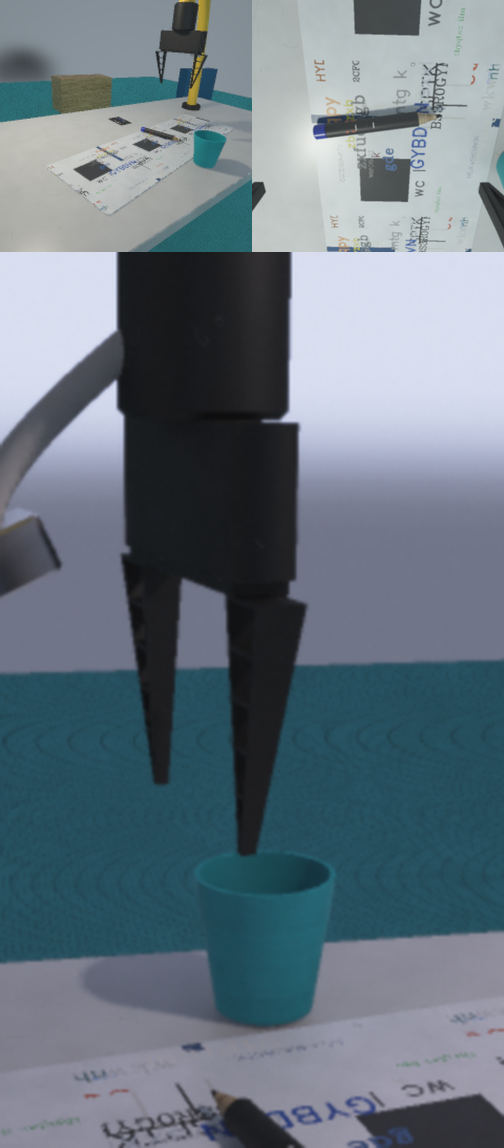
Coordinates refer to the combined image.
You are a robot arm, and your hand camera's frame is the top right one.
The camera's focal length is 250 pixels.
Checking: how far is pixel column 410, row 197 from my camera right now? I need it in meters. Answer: From the lens, pixel column 410, row 197 is about 0.325 meters away.
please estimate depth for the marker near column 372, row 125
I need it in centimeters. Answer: The marker near column 372, row 125 is at a depth of 26.6 centimeters.
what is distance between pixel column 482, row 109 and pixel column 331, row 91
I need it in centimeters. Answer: Pixel column 482, row 109 and pixel column 331, row 91 are 16.8 centimeters apart.
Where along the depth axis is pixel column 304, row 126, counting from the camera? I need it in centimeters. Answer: The distance between the lens and pixel column 304, row 126 is 29.2 centimeters.
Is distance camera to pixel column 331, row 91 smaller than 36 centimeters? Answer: yep
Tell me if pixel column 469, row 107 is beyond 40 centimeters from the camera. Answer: nope
